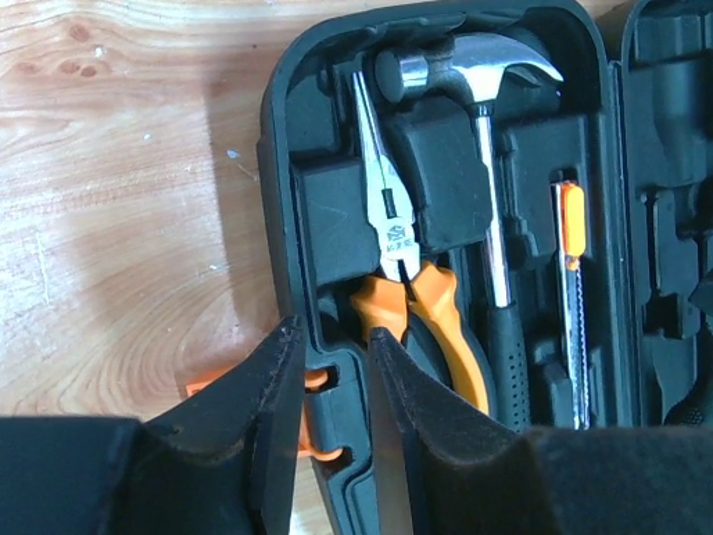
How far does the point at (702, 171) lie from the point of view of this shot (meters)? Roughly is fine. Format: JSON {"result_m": 0.28}
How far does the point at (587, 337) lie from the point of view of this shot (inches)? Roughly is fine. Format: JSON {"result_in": 10}
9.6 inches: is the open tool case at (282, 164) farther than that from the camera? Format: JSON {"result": false}
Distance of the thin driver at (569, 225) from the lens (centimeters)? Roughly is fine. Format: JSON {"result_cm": 22}
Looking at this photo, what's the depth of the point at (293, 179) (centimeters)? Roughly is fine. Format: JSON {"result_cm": 17}
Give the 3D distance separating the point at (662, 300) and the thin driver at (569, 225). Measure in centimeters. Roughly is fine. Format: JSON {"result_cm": 9}
